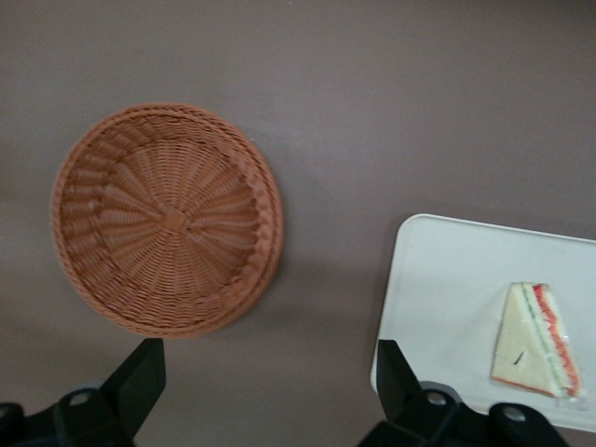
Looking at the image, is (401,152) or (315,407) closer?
(401,152)

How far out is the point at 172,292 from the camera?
496mm

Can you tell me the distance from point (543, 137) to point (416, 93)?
178 mm

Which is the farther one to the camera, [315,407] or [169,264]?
[315,407]

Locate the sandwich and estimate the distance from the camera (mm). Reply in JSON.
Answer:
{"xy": [538, 339], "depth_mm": 499}

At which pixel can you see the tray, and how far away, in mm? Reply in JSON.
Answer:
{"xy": [447, 278], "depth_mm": 495}

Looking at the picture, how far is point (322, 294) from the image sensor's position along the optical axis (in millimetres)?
503

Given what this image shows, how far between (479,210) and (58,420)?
50.1cm

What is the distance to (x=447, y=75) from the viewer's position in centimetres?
47.0

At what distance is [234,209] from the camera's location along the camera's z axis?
47.9 cm

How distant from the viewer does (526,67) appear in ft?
1.530

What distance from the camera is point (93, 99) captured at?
1.592 ft

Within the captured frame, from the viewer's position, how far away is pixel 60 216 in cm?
45.0

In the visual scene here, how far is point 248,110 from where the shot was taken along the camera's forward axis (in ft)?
1.575

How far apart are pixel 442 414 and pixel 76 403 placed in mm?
101

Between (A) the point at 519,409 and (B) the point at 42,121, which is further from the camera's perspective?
(B) the point at 42,121

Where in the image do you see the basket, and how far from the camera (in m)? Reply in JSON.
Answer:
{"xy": [168, 219], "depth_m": 0.482}

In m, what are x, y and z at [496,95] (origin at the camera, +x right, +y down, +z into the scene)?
(0.257, -0.174, 0.471)

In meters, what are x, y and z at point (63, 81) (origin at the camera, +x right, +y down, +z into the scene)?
(-0.319, -0.198, 0.484)

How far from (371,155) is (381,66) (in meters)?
0.115
